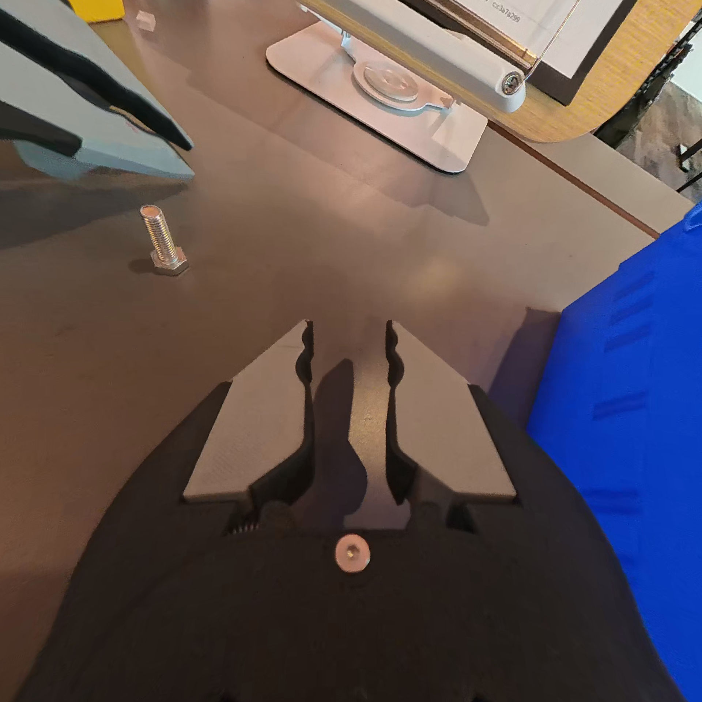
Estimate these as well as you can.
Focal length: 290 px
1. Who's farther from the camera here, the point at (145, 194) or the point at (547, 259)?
The point at (547, 259)
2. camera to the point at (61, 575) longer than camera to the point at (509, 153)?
Nope
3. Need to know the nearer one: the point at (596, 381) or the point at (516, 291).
The point at (596, 381)
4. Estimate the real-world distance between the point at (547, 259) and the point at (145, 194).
33.0 cm
